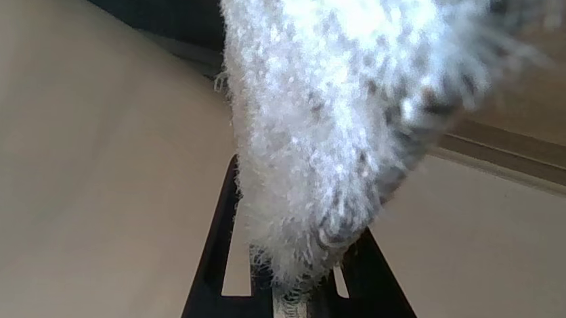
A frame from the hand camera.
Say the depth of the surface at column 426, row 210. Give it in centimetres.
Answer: Approx. 71.6cm.
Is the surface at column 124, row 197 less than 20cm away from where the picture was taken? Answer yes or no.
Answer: No.
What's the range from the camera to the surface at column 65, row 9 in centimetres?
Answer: Approx. 29.6cm.
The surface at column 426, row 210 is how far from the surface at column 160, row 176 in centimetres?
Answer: Approx. 45.6cm.
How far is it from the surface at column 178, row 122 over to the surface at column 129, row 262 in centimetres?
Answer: Approx. 15.7cm.
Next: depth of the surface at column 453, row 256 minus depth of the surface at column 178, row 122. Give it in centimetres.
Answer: Approx. 25.2cm.
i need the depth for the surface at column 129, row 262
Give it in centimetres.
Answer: Approx. 44.2cm.
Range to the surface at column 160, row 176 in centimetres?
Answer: Approx. 43.6cm.
